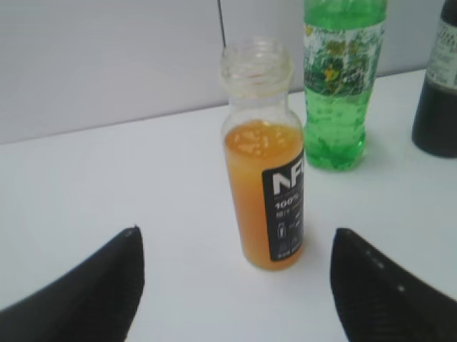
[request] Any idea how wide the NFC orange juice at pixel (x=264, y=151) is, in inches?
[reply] 1.9in
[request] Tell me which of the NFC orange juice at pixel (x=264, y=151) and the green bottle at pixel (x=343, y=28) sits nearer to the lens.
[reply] the NFC orange juice
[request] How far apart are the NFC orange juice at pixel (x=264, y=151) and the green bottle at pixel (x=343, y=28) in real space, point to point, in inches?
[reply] 5.2in
